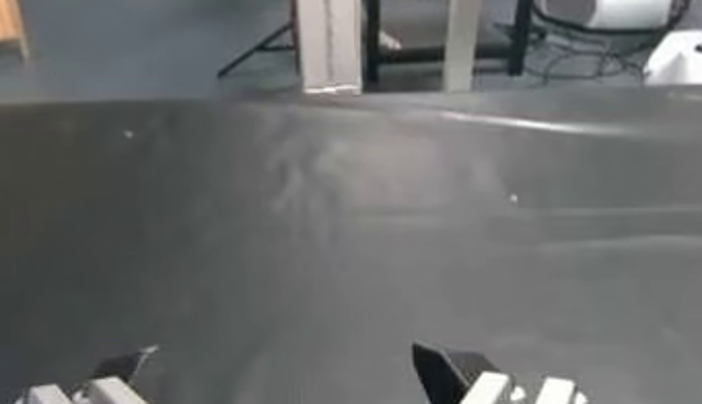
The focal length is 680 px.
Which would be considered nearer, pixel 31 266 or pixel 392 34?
pixel 31 266

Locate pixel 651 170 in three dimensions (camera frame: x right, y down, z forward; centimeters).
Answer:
(19.5, -2.1, 47.5)

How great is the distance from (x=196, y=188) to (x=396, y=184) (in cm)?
13.4

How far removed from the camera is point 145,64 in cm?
254.3

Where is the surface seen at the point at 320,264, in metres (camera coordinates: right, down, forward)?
(-0.019, 0.036, 0.393)

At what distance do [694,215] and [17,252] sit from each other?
412mm

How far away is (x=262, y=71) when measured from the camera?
2473 mm

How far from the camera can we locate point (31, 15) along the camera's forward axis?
9.814ft

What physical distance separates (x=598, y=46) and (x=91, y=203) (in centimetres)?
249.0

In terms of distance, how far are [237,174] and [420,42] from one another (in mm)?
2307

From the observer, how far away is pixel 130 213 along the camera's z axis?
1.412ft

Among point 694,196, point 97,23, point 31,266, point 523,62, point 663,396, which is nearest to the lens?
point 663,396

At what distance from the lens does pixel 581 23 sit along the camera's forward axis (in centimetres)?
264.4

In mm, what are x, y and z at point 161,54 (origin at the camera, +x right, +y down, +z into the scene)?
(-753, -583, 2616)

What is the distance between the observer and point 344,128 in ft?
1.695

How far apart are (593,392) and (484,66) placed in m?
2.211

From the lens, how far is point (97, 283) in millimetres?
375

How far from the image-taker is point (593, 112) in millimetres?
536

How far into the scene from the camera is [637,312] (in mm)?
369

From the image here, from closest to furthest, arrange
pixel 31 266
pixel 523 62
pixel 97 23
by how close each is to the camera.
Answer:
pixel 31 266, pixel 523 62, pixel 97 23

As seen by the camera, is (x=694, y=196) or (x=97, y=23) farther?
(x=97, y=23)

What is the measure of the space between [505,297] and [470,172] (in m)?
0.120
